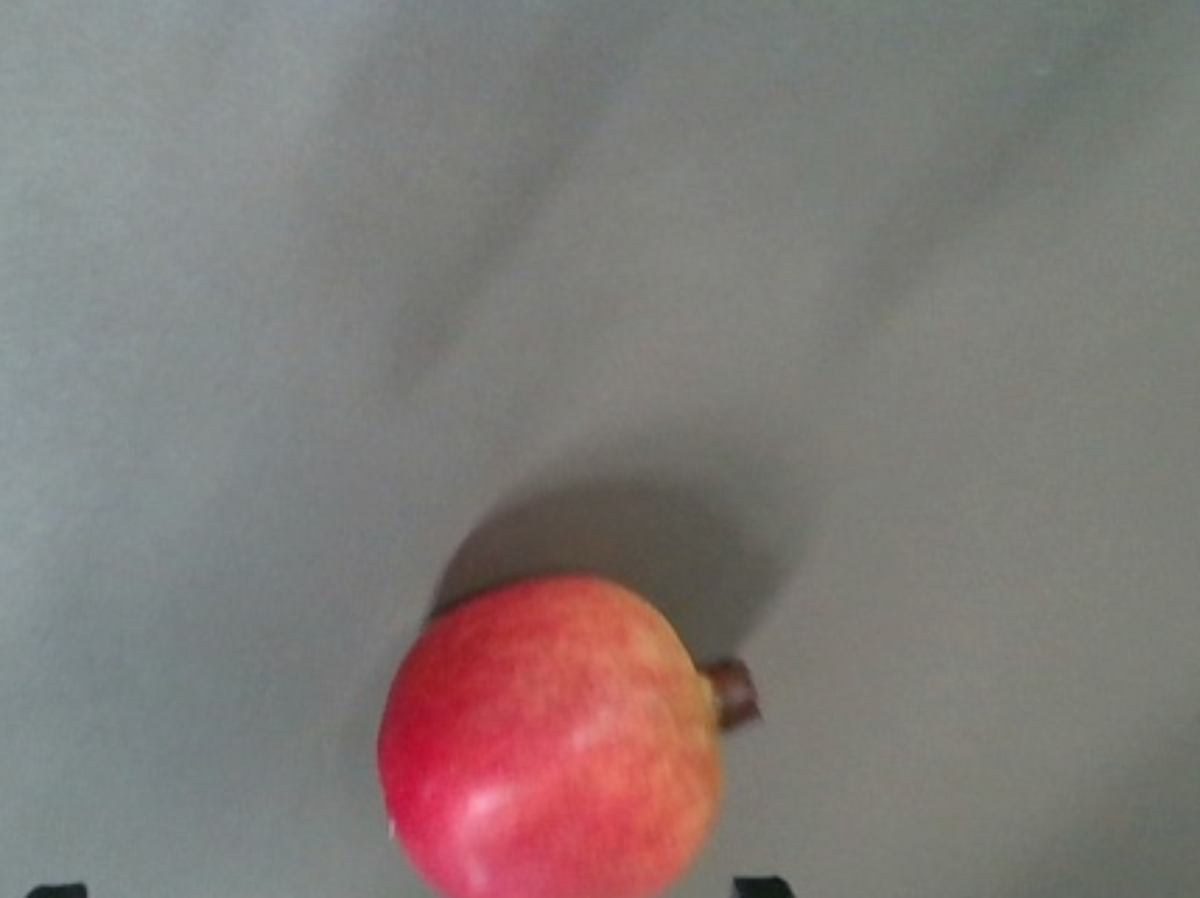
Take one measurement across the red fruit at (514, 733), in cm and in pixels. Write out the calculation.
True size ≈ 7.4 cm
Edges: (397, 675), (710, 831)
Size in the image = √((710 - 397)² + (831 - 675)²) = 350 px
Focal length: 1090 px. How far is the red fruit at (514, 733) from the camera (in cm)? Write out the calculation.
Depth = focal length × true size / size in the image = 1090 × 7.4 / 350 = 23.0 cm
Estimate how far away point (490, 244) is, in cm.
22.9
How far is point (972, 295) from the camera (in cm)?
24.6
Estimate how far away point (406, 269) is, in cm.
22.9
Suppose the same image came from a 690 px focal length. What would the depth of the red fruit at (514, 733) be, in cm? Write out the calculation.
Depth = focal length × true size / size in the image = 690 × 7.4 / 350 = 14.6 cm
